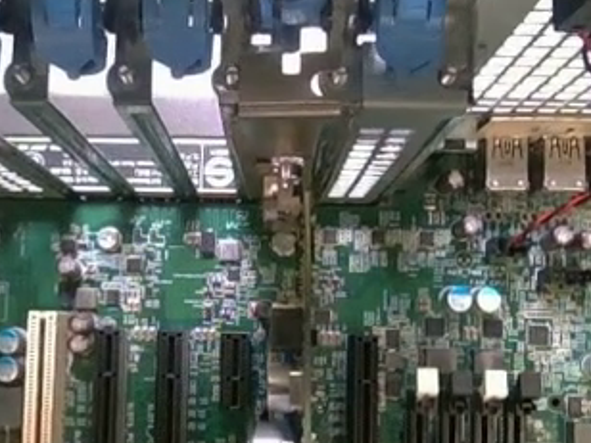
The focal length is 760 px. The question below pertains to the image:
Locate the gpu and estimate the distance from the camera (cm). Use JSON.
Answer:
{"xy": [275, 432], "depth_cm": 17.7}

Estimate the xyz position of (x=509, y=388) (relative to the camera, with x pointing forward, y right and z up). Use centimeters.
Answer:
(23.6, 6.5, -5.2)

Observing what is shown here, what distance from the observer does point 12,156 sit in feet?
0.624

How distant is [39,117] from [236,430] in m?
0.129

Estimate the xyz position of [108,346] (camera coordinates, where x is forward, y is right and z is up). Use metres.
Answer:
(0.235, -0.060, -0.040)

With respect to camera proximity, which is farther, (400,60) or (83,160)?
(83,160)

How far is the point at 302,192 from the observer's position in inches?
7.28

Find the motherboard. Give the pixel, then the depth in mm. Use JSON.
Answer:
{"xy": [534, 374], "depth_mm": 230}

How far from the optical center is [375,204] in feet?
0.833

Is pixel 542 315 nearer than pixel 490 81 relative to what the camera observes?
No

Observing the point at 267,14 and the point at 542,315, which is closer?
the point at 267,14

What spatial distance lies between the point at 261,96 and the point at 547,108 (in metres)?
0.107

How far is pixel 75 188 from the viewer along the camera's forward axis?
0.234 m

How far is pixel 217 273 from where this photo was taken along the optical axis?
24.9cm

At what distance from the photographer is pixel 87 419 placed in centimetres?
23.8

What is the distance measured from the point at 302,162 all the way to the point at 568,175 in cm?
10.0

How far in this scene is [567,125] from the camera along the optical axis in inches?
9.11

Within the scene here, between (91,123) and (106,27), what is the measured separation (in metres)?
0.030

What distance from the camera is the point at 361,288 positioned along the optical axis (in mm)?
250
